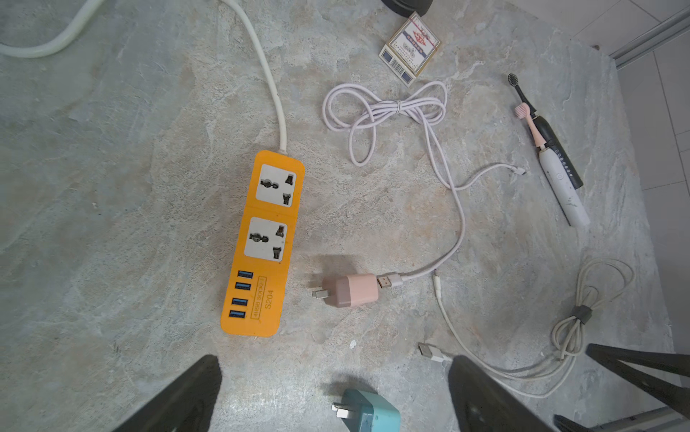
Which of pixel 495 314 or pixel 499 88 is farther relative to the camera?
pixel 499 88

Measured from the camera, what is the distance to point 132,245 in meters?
0.204

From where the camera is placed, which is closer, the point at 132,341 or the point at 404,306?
the point at 132,341

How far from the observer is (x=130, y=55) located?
0.740 feet

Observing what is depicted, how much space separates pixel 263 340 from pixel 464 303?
248 mm

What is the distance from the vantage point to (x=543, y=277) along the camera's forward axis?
0.369 meters

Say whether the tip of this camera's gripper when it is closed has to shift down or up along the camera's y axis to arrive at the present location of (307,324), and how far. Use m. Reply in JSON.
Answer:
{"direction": "down", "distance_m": 0.041}

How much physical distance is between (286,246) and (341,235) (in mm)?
72

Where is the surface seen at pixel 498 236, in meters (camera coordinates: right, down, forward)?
(0.239, 0.013, 0.350)

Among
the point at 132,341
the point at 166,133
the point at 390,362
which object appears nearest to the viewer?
the point at 132,341

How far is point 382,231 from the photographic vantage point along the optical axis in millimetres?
286

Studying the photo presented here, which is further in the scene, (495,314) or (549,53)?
(549,53)

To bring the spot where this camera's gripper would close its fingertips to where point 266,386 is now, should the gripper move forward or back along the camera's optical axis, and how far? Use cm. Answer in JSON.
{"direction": "forward", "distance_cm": 12.5}

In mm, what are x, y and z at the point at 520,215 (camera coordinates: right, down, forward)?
(288, -16, 374)

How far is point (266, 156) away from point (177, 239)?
0.105 meters

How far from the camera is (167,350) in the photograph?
0.200 meters

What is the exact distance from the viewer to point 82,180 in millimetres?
199

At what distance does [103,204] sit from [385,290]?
27.5 cm

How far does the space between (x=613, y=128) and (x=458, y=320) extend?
1.909 ft

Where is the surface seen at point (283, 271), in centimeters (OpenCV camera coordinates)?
(-4.6, 3.7, 21.4)

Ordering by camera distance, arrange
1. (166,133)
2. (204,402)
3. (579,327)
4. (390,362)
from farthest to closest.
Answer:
(579,327)
(390,362)
(166,133)
(204,402)

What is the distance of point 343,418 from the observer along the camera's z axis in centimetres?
22.5

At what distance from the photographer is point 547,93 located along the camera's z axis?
1.499 feet

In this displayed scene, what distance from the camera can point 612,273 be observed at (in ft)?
1.413

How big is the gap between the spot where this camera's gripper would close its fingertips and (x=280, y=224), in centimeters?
14.4

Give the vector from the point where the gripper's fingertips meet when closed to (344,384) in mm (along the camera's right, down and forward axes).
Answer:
(9, 98, 148)

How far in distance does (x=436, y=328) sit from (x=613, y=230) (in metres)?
0.450
